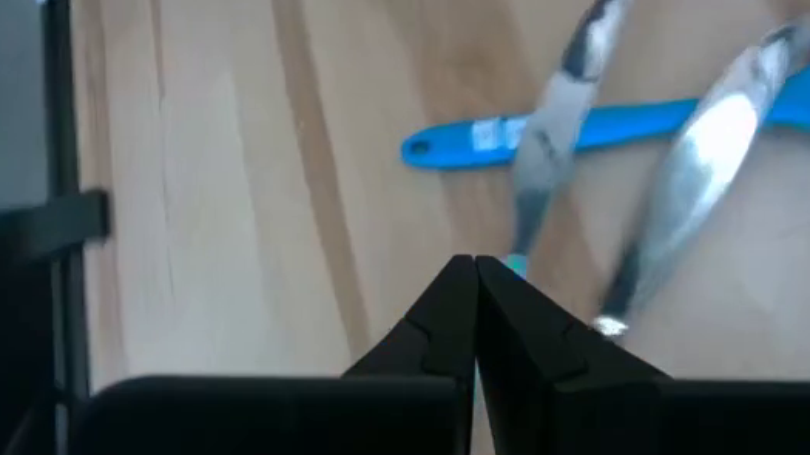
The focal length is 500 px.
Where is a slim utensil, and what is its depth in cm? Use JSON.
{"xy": [702, 162], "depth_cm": 16.4}
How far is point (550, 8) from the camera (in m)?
0.204
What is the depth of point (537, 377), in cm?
6.2
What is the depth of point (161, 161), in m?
0.246
